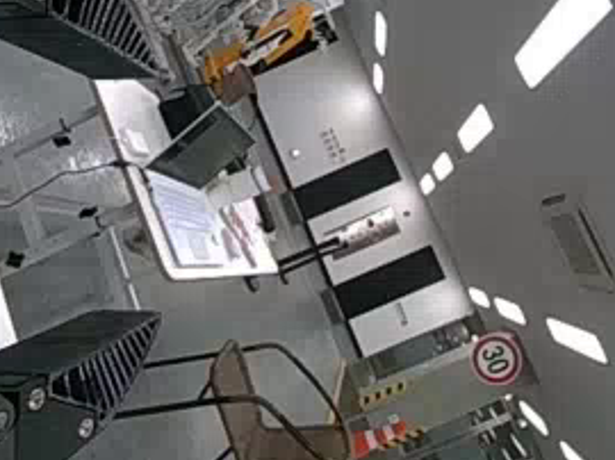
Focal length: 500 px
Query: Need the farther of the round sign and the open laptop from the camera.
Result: the round sign
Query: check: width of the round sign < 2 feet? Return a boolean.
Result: true
